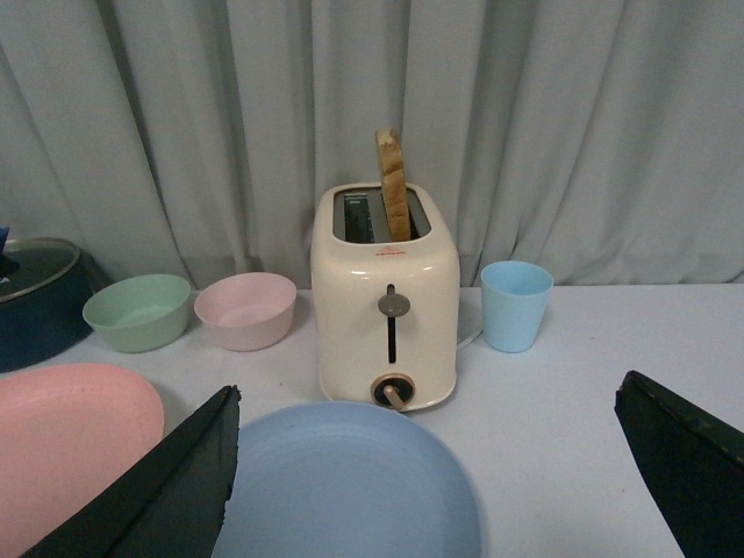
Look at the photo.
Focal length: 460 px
Q1. What's the approach distance from the fingertips to the pink plate at [78, 423]? (in meters)
A1. 0.231 m

Q2. Give the two-axis move, ignoring depth, that centers the gripper on the light blue plate at [340, 479]. (in meters)
A2. left 0.035 m, down 0.253 m

Q3. Still short of the toaster after the jaws advance 0.1 m straight ahead? Write 1 for yes and 0 for no.
A3. 1

Q4. how far should the hand go to the side and up or down to be in front of the pink plate at [78, 423]
(in meters)
A4. left 0.285 m, down 0.259 m

Q5. Along the gripper's forward direction, how far do the fingertips have left to the light blue plate at [340, 479]? (in meters)
A5. 0.168 m

